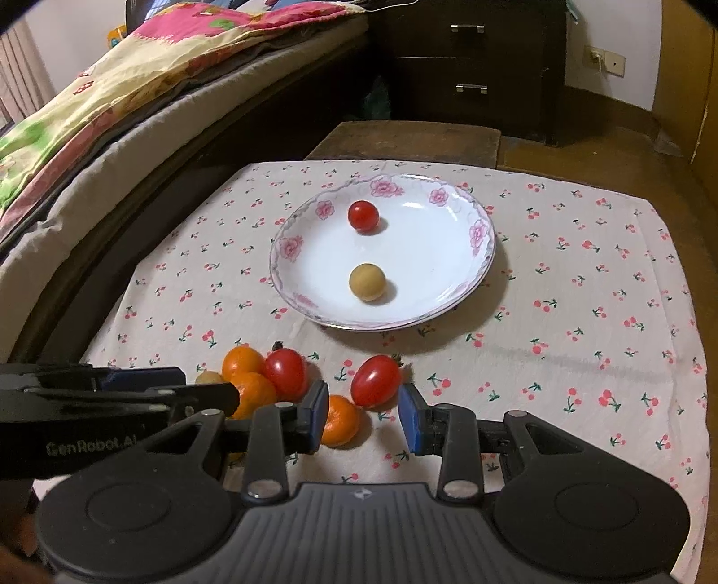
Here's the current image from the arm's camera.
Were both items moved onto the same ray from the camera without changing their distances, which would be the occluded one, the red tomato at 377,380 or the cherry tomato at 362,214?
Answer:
The cherry tomato.
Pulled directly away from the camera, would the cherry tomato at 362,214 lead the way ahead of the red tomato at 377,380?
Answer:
Yes.
